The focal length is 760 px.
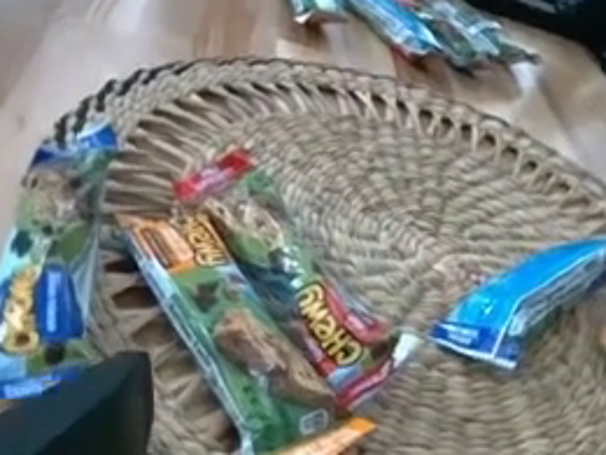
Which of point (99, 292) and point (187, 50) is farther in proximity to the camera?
point (187, 50)

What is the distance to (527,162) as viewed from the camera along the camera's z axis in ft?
1.562

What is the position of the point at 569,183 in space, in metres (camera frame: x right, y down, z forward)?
(0.168, -0.027, 0.466)

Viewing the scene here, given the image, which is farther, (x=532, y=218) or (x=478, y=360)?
(x=532, y=218)

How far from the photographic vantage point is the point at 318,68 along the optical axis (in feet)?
1.572

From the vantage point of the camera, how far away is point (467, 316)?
0.311 meters

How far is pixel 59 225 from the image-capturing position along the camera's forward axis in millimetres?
257

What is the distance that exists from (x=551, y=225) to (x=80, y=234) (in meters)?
0.264

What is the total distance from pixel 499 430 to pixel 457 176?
18.3 cm

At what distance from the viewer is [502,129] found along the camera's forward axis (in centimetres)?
49.2

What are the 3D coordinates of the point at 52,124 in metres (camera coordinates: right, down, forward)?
(-0.115, -0.047, 0.357)

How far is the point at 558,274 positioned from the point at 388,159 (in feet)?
0.397

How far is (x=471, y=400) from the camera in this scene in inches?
11.21

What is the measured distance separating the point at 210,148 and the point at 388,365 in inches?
6.24

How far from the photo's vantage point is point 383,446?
0.254 meters

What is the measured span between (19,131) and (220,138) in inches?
3.60

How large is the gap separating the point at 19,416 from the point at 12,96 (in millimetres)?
311

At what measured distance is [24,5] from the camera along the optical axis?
442 mm

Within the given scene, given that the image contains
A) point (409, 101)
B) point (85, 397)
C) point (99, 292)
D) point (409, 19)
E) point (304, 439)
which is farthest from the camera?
point (409, 19)

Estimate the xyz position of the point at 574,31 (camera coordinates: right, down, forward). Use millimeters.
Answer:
(270, -193, 742)

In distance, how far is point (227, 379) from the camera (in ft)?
0.780

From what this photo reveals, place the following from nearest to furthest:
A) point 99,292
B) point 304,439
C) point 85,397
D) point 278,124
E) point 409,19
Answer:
point 85,397
point 304,439
point 99,292
point 278,124
point 409,19

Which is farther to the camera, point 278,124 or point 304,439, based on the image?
point 278,124
